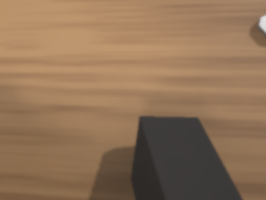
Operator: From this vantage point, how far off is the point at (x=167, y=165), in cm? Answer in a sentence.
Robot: From the lens, the point at (x=167, y=165) is about 8.0 cm away.
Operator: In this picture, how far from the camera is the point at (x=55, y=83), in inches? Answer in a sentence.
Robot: In this image, the depth of the point at (x=55, y=83) is roughly 4.4 in.
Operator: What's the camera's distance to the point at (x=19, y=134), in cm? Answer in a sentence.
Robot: Looking through the camera, the point at (x=19, y=134) is about 10.9 cm away.
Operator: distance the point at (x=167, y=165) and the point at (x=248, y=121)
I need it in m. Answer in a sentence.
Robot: A string stretched from the point at (x=167, y=165) to the point at (x=248, y=121) would measure 0.037 m.
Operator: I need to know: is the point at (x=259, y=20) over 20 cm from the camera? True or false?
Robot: false
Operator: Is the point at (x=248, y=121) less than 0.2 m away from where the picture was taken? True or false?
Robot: true
